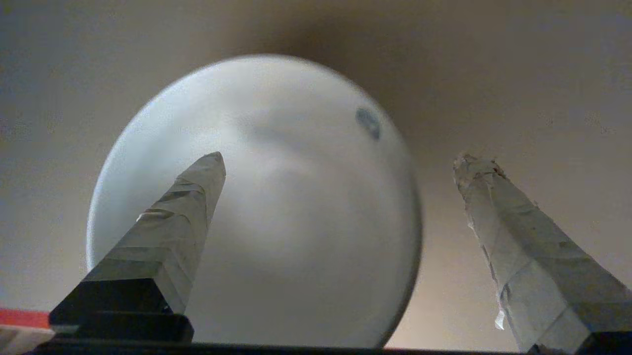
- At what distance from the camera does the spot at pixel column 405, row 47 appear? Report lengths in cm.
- 17cm
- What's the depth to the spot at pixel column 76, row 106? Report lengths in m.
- 0.20m
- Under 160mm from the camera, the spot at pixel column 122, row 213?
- yes
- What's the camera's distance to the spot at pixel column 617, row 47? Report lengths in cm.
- 15cm
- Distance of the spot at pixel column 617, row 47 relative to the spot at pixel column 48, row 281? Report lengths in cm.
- 32cm
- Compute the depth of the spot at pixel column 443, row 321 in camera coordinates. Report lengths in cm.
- 14cm
